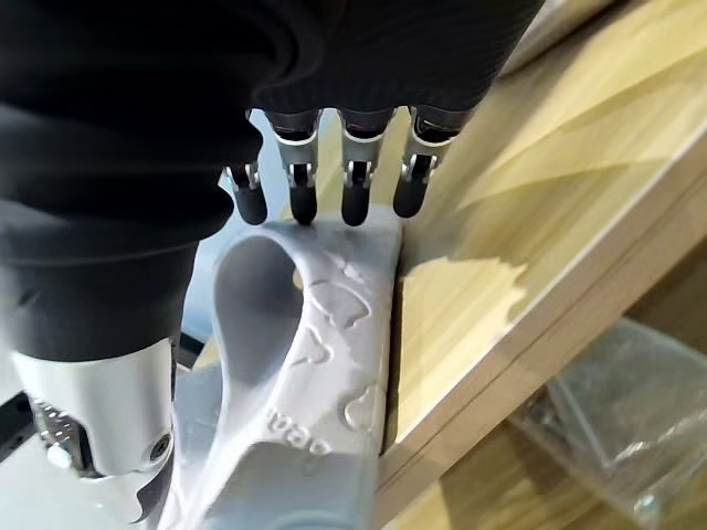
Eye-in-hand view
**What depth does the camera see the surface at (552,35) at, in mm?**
Close to 145 millimeters.

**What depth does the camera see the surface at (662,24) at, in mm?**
About 87 millimeters from the camera.

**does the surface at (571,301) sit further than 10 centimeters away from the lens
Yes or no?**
No

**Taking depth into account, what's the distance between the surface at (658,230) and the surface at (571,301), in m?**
approx 0.020 meters

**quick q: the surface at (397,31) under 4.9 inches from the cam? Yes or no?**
Yes

